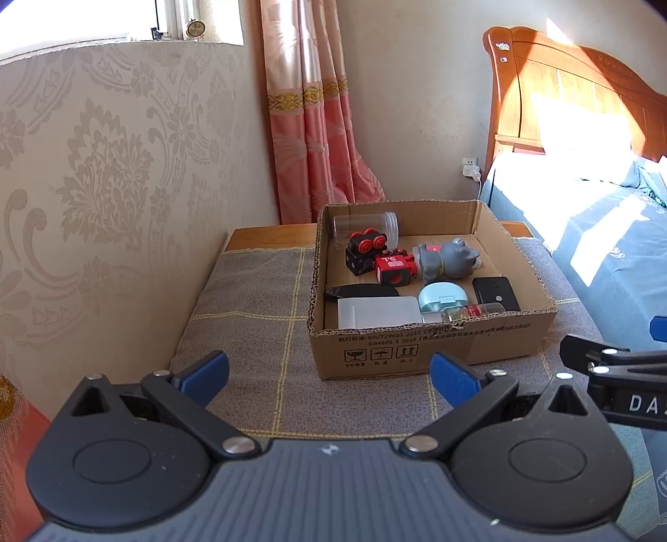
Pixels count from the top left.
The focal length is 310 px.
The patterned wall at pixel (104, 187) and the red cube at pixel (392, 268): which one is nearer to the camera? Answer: The patterned wall is the nearer one.
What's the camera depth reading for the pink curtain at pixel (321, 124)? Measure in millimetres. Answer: About 819 mm.
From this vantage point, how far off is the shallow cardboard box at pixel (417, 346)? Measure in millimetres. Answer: About 274 mm from the camera.
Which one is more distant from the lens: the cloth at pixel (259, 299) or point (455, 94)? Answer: The farther one is point (455, 94).
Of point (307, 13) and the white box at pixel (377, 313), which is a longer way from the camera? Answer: Point (307, 13) is further.
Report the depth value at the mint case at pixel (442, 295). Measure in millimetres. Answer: It's roughly 338 mm from the lens.
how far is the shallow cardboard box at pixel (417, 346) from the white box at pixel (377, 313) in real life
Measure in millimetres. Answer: Around 52 mm.
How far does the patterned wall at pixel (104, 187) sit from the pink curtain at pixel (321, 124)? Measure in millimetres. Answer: About 718 mm.
